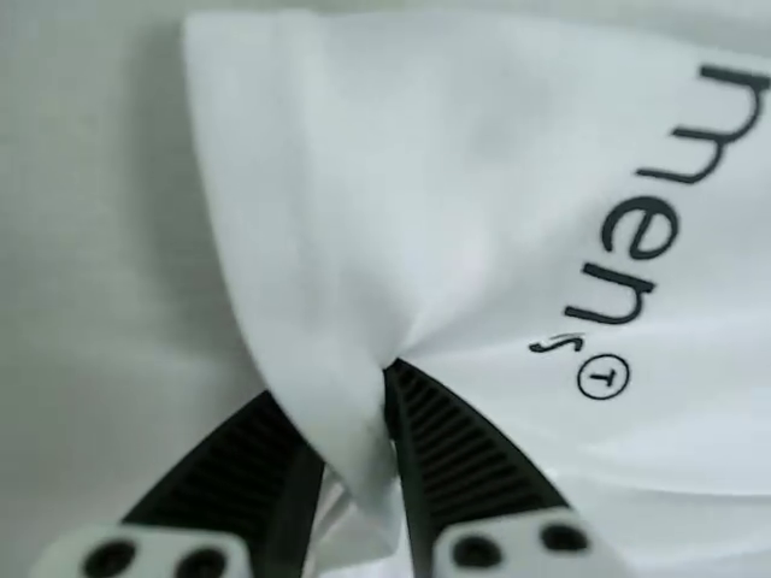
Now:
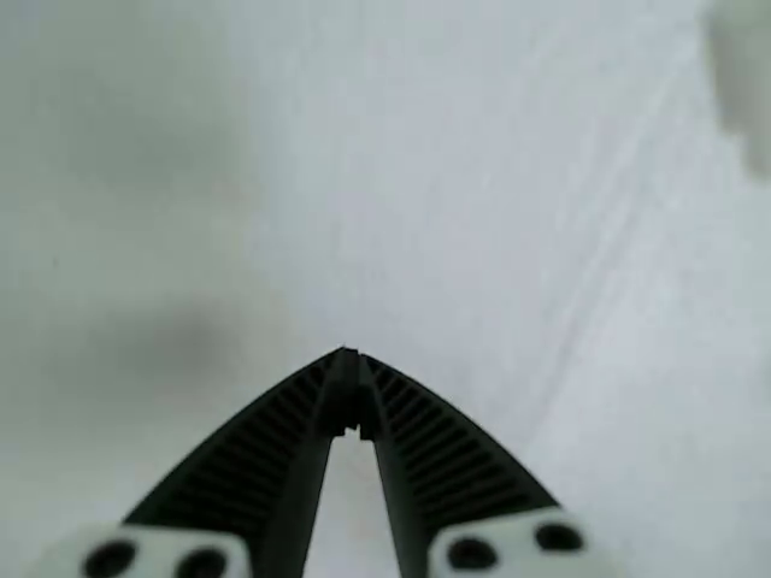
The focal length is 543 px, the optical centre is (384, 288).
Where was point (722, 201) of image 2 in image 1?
hidden
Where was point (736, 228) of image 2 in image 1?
hidden
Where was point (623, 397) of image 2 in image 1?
out of view
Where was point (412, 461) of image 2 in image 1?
on the gripper
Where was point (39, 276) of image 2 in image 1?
out of view
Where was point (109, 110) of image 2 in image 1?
out of view
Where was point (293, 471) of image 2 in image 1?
on the gripper
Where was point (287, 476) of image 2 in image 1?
on the gripper
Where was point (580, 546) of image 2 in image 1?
on the gripper
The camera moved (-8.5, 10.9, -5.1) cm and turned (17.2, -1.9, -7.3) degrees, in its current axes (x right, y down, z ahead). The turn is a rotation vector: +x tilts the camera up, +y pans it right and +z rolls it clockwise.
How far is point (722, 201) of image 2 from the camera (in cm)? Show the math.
In image 1: hidden, so can't triangulate
Estimated depth ≈ 16.1 cm
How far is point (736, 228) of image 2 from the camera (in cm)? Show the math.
In image 1: hidden, so can't triangulate
Estimated depth ≈ 16.3 cm
